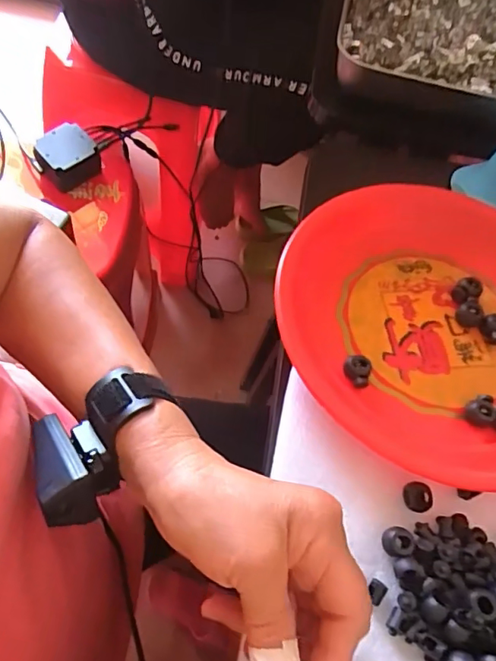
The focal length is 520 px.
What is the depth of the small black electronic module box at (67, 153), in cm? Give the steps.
Edges: (51, 130), (84, 184)
True size: about 9.6 cm
Size in the image = sqrt((84 - 51)^2 + (184 - 130)^2) = 63 px
Distance = focal length * true size / size in the image = 520 * 9.6 / 63 = 79.2 cm
